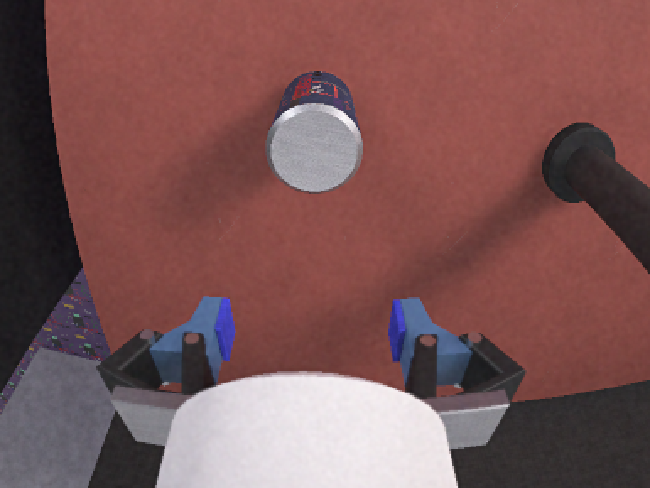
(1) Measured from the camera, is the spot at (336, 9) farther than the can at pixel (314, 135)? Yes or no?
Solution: yes
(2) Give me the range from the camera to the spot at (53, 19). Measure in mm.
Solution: 316 mm
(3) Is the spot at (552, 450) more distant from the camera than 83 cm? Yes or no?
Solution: no
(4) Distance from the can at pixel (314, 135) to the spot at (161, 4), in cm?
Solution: 21.0 cm
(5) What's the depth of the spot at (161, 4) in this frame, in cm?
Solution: 31.7 cm
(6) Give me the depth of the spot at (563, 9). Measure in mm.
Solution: 312 mm
